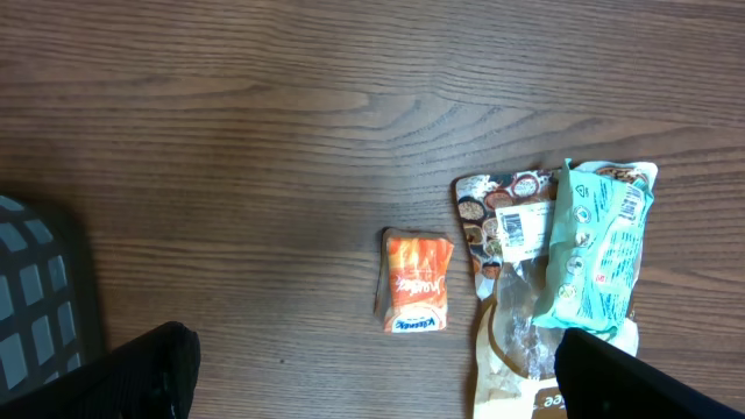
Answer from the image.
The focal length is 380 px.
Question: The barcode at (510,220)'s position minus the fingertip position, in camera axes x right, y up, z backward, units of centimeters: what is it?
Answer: (10.1, 2.6, -18.1)

